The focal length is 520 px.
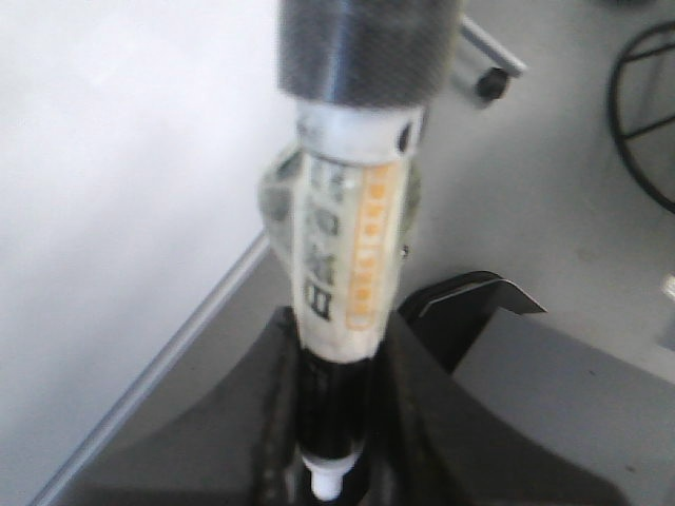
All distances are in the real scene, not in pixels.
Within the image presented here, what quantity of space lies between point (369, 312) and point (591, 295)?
114.0 cm

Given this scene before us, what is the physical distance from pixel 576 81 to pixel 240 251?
109.7cm

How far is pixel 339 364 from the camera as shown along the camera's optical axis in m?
0.096

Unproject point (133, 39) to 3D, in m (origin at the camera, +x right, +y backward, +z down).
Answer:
(-0.077, -0.195, -0.071)

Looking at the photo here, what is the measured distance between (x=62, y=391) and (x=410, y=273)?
32.26 inches

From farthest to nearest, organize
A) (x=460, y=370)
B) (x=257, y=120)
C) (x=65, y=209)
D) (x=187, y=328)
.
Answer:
1. (x=460, y=370)
2. (x=187, y=328)
3. (x=257, y=120)
4. (x=65, y=209)

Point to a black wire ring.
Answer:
(643, 117)

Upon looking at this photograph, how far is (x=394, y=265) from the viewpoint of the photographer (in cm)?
8.8

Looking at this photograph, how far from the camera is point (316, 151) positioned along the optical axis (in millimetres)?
72

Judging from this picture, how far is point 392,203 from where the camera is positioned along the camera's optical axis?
78 mm

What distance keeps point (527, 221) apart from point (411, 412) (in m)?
1.085

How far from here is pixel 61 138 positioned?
0.629 ft

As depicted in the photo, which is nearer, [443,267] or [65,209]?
[65,209]

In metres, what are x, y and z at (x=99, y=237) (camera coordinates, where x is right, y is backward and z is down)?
(-0.103, -0.225, 0.004)

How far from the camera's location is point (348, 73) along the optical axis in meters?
0.062

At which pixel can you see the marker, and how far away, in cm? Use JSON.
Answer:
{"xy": [348, 254], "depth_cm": 8.1}

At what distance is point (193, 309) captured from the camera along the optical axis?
29.9 centimetres

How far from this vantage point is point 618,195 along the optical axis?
114.1 cm

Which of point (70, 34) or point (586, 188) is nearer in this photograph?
point (70, 34)
